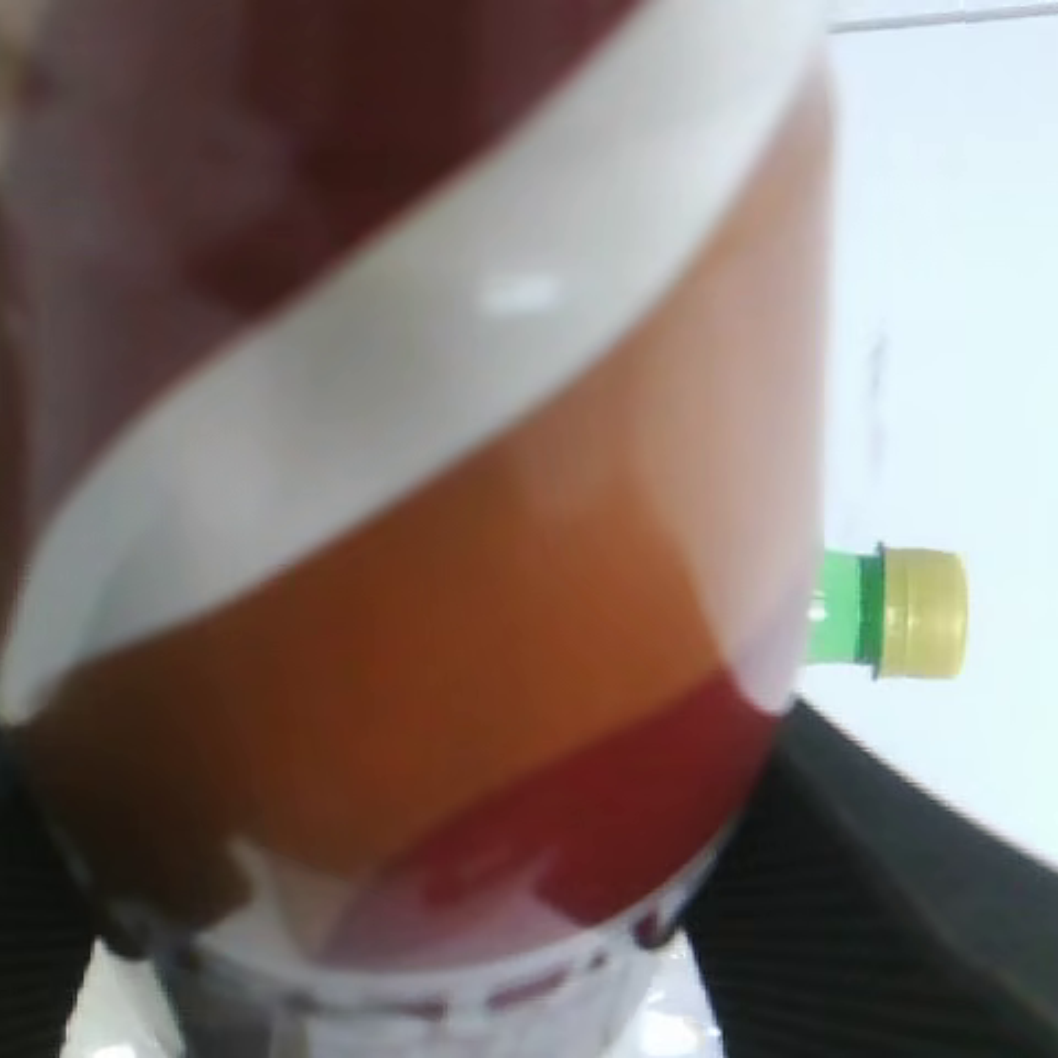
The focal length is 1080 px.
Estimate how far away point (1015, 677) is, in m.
0.404
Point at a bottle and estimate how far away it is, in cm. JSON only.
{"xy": [889, 607], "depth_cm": 24.3}
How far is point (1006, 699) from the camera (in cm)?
40.4
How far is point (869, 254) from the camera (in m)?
0.379
